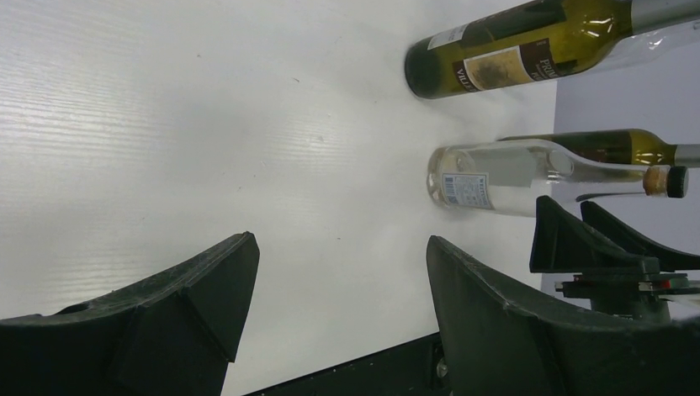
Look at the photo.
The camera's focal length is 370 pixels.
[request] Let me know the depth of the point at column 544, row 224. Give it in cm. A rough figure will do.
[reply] 35cm
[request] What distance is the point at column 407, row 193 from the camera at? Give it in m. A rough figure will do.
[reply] 0.46m
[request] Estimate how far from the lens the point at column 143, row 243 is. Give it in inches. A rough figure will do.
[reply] 11in
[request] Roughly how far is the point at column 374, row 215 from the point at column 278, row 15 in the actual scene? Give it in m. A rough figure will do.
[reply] 0.23m
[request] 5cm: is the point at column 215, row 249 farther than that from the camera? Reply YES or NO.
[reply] YES
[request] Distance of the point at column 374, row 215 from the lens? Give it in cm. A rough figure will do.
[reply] 43cm
